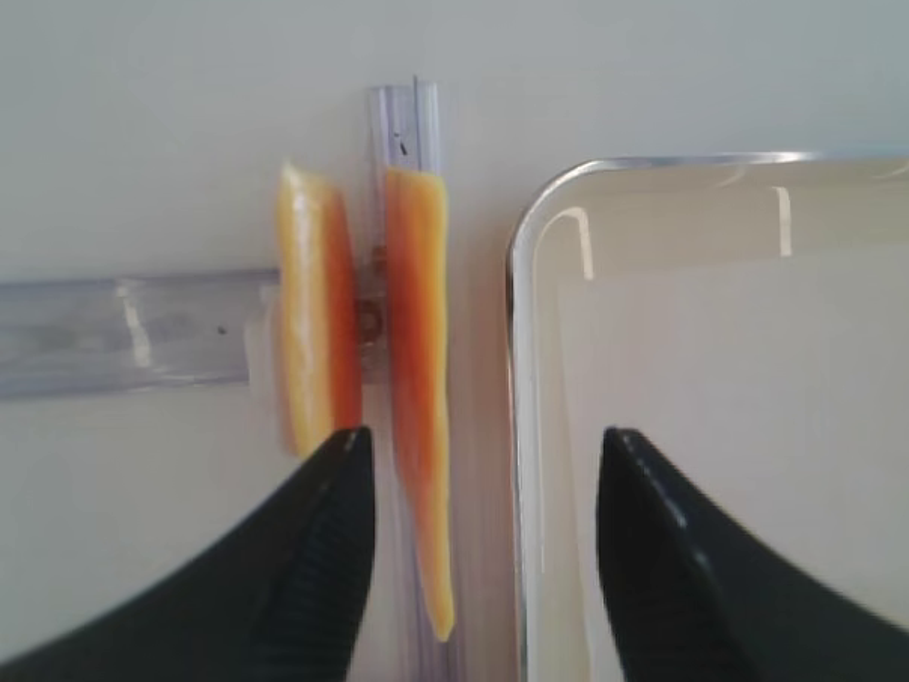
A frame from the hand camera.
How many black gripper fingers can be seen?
Two gripper fingers.
For the tray @ (693, 411), what's the left/right correction for the gripper? I need it in cm.
6.8 centimetres to the right
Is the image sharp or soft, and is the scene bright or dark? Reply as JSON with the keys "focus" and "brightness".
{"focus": "soft", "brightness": "bright"}
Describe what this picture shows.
Two long orange pieces with yellowish edges sit on clear strips on a pale surface, beside a tray with a shiny rim, with two black gripper fingers at the bottom.
Measured only along the gripper's pointing direction, how far away from the fingertips is the tray @ (693, 411)? I need it in cm.
Around 10.7 centimetres
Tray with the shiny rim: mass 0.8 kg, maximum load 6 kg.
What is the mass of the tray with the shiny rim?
The tray has a mass of 0.8 kg.
